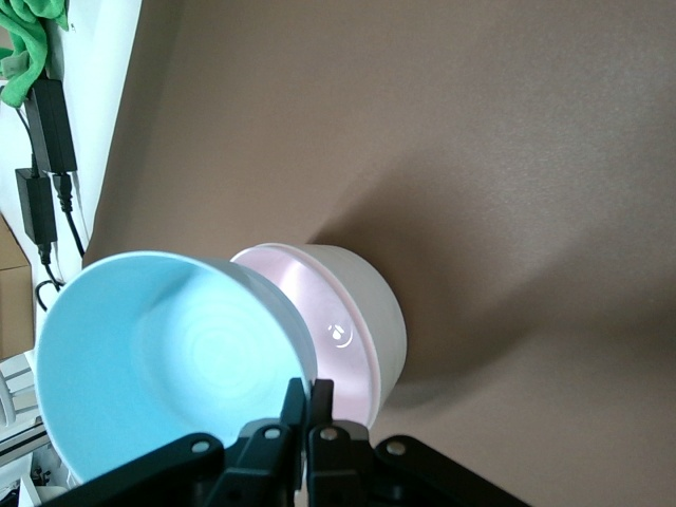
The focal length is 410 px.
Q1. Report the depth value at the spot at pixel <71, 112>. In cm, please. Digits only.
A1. 46.7

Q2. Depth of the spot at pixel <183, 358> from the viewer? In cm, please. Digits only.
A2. 19.5

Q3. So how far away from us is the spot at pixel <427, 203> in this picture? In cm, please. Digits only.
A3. 20.2

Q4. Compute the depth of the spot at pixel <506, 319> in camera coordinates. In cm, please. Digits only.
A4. 19.0

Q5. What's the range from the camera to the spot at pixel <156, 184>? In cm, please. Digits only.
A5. 36.8

